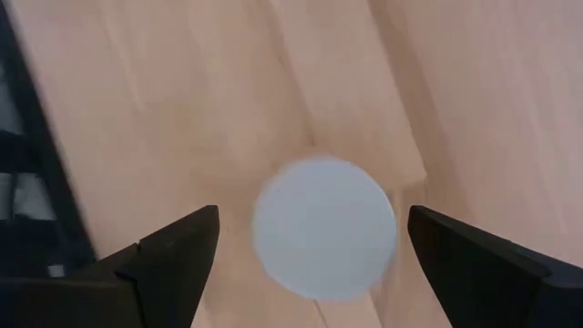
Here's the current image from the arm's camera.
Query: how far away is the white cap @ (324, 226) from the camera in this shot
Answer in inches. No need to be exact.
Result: 4 inches.
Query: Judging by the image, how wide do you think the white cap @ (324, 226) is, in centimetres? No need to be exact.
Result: 4 centimetres.
